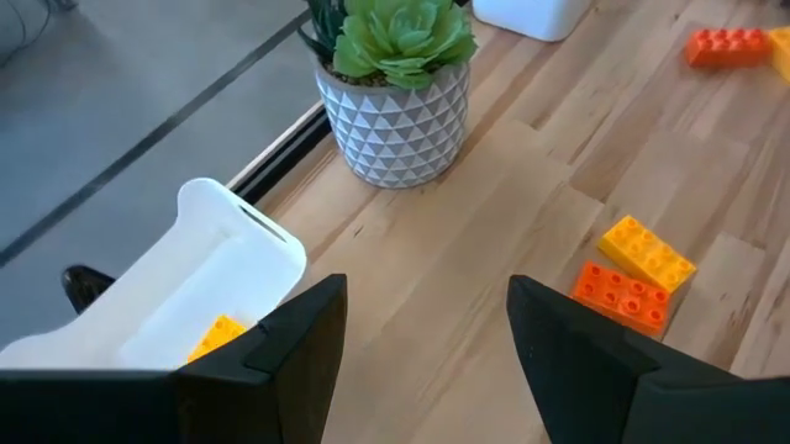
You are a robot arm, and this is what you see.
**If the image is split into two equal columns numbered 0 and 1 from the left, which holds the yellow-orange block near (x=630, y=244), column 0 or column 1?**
column 1

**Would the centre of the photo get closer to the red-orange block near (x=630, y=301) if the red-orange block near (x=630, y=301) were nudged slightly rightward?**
no

